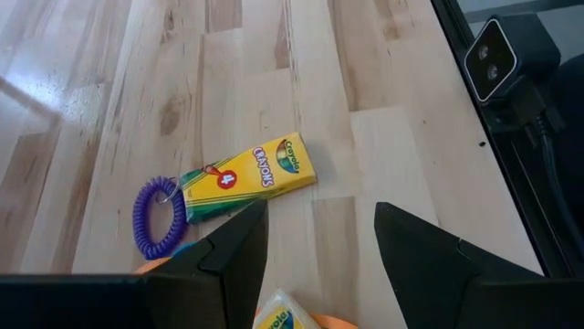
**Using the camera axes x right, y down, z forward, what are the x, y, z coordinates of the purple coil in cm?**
(-9.7, 5.9, 20.6)

